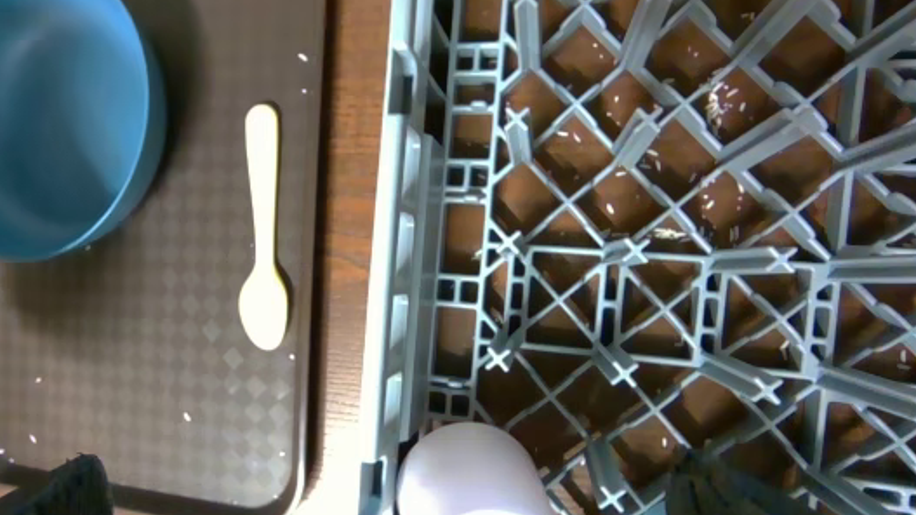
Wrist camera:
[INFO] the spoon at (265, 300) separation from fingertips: 290 mm
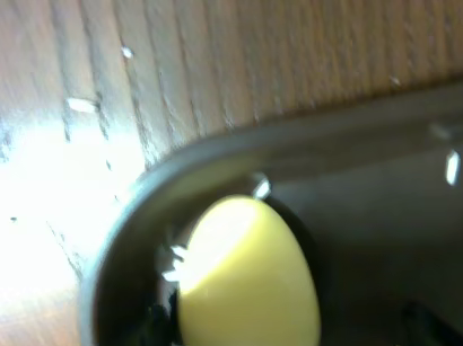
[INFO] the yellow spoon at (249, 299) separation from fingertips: 16 mm
